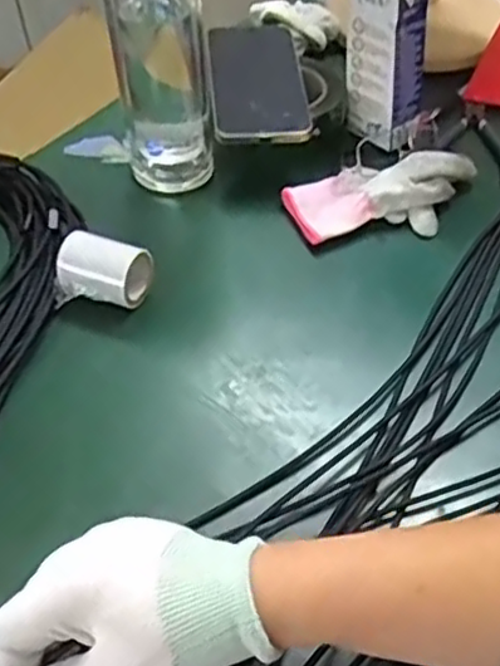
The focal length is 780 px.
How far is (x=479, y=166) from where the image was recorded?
2.147ft

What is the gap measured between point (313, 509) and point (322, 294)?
186mm

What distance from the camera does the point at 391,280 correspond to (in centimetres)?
58.5

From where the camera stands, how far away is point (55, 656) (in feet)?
1.111

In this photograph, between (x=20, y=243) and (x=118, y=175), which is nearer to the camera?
(x=20, y=243)

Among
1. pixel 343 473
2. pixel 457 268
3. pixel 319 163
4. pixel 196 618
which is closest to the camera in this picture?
pixel 196 618

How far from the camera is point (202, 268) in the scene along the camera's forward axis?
608 mm

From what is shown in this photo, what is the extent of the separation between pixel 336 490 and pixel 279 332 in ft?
0.465

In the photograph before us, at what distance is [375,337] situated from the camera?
545 millimetres

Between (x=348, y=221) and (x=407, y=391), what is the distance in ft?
0.500

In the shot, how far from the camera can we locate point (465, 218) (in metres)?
0.616

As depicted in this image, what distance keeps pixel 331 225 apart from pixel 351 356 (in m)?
0.120

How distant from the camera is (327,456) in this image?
0.470 m

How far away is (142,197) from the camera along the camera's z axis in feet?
2.149

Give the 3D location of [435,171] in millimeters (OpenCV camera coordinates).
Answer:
(148, -127, 629)

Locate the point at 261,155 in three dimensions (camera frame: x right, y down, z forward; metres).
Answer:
(0.012, -0.146, 0.681)

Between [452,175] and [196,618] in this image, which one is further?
[452,175]

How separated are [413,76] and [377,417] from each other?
1.023 feet

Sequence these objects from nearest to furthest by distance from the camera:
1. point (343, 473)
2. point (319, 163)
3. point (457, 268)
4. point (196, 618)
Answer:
point (196, 618) < point (343, 473) < point (457, 268) < point (319, 163)

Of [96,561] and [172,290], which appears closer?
[96,561]

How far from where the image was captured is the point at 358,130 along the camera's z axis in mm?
695

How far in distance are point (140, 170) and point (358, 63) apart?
0.199 m

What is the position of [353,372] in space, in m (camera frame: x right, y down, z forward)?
(0.069, 0.026, 0.517)
